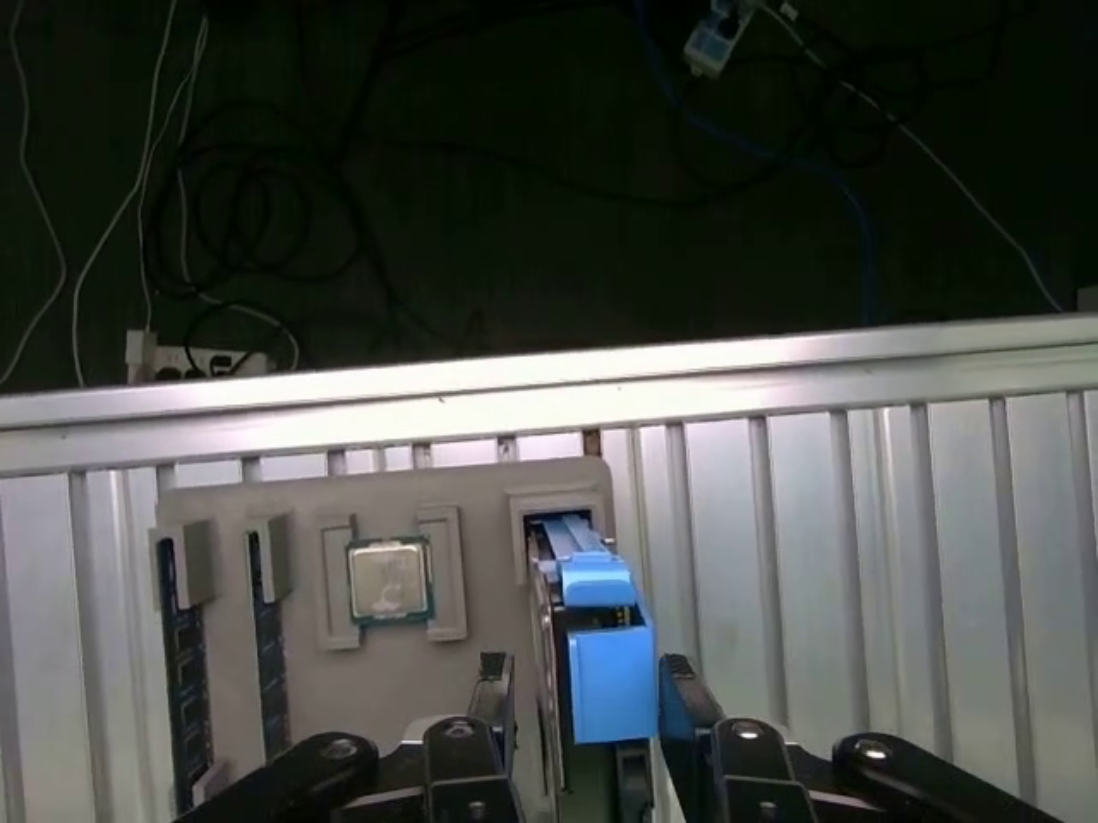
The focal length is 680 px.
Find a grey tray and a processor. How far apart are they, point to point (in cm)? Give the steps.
Grey tray: at (481, 489), depth ≈ 31.1 cm
Processor: at (388, 578), depth ≈ 29.6 cm
Gap in the image plane ≈ 5.4 cm
Depth gap = 31.1 - 29.6 = 1.5 cm
Straight-line distance = √(gap in the image plane² + depth gap²) = √(5.4² + 1.5²) = 5.6 cm
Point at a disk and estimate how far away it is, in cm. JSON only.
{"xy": [603, 592], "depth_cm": 15.5}
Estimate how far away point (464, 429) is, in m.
0.318
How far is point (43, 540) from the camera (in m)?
0.309
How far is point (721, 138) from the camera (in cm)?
116.1
